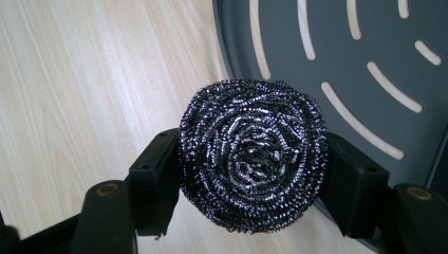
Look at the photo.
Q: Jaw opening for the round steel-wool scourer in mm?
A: 53
